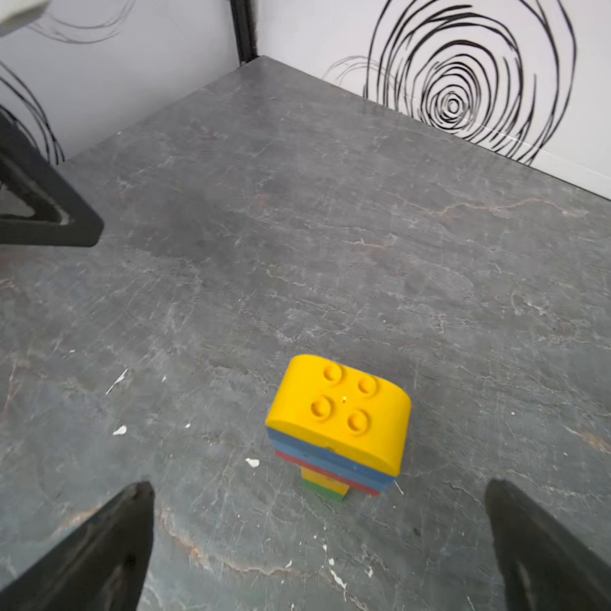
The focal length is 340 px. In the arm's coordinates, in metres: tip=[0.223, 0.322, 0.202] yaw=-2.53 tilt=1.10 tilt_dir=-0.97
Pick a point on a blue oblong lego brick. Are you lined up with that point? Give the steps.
Blue oblong lego brick: pixel (343, 472)
Spot straight below the gripper: (319, 546)
Gap right in the picture: about 0.011 m
Gap up in the picture: about 0.023 m
Picture right, in the arm's axes = (cos(yaw), sin(yaw)) = (cos(-2.53), sin(-2.53)) = (-0.819, -0.574)
Picture up, in the arm's axes = (-sin(yaw), cos(yaw)) = (0.574, -0.819)
Move = gap right * picture right + gap up * picture up = 0.011 * (-0.819, -0.574) + 0.023 * (0.574, -0.819) = (0.004, -0.025) m
Goal = tip + move = (0.223, 0.322) + (0.004, -0.025) = (0.227, 0.297) m
Length of the move = sqrt(0.004^2 + (-0.025)^2) = 0.025 m
Lined up (within 0.02 m)? 0.025 >= 0.02, so no
